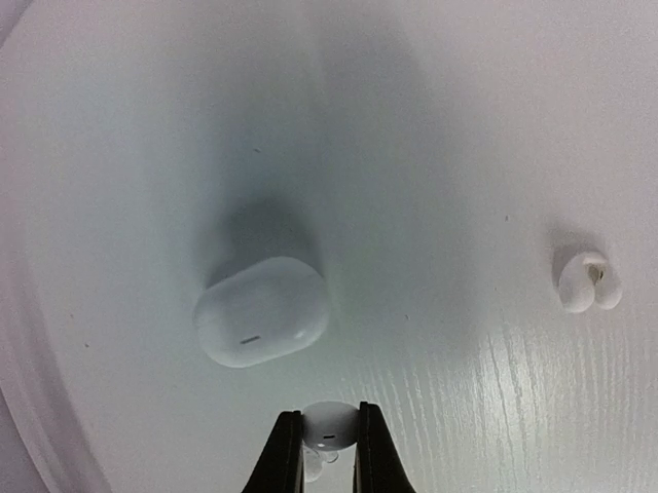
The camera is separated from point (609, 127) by 10 cm.
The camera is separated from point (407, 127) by 13 cm.
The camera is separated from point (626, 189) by 10 cm.
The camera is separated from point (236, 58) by 15 cm.
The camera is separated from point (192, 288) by 18 cm.
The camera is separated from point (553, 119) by 11 cm.
